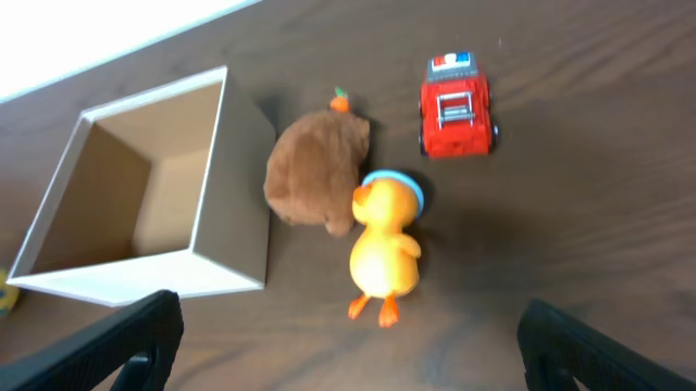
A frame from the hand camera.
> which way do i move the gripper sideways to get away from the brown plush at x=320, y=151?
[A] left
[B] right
B
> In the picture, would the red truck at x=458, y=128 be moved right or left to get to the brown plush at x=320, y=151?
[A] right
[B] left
B
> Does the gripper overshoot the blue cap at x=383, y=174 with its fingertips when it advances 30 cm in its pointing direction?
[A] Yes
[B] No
A
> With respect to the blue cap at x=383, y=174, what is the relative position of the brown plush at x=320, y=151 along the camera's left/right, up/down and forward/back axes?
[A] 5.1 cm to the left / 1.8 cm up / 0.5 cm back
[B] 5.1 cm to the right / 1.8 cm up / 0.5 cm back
A
